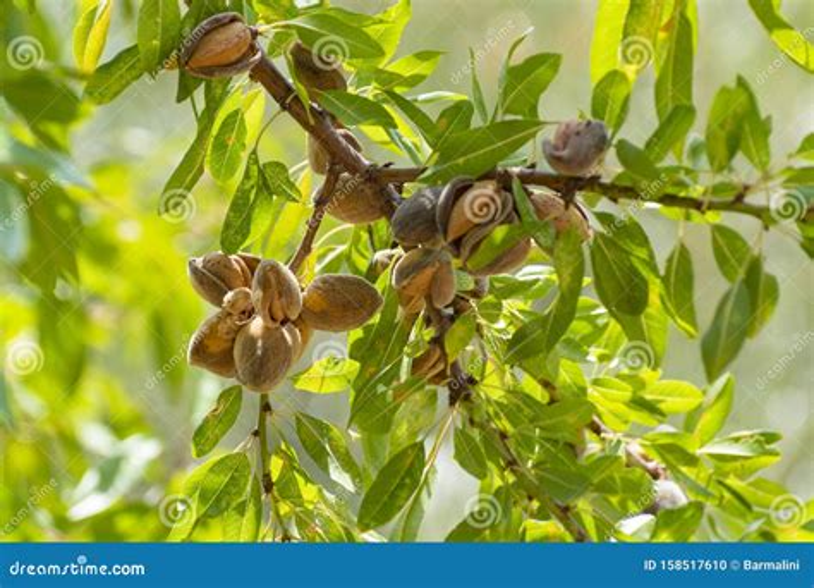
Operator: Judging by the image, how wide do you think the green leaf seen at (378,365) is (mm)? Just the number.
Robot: 23
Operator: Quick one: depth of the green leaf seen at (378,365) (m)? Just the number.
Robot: 0.881
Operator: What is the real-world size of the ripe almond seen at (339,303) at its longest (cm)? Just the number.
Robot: 3.6
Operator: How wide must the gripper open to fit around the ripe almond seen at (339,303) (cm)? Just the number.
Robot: 2.5
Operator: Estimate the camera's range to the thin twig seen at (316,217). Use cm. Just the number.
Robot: 86.9
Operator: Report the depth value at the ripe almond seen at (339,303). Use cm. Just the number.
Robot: 86.4
